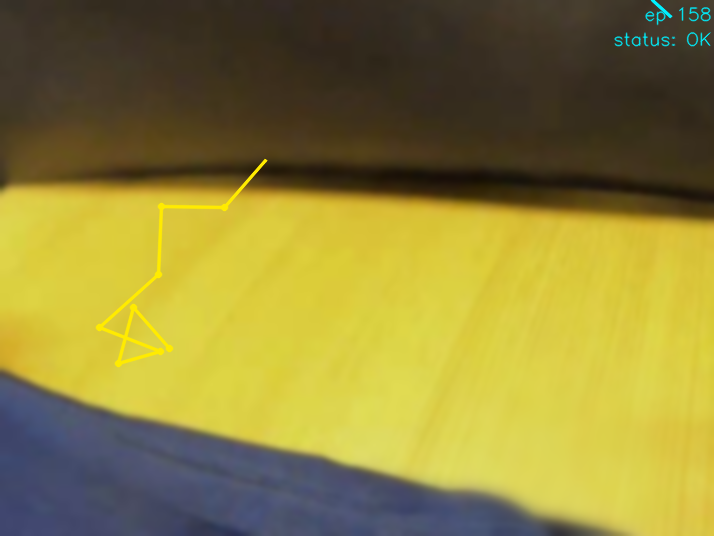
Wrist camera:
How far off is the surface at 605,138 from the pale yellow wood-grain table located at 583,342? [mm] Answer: 144 millimeters
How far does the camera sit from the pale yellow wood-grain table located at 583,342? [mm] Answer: 256 millimeters
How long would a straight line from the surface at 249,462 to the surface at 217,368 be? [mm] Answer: 77 millimeters
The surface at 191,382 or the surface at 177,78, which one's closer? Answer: the surface at 191,382
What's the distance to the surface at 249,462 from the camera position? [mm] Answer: 238 millimeters
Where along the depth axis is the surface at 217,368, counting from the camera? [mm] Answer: 304 millimeters
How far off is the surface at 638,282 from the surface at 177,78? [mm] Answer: 354 millimeters
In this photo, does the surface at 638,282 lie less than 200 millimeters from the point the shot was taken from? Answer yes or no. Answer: no
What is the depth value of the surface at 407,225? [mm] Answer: 366 millimeters
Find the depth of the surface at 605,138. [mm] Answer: 316 millimeters
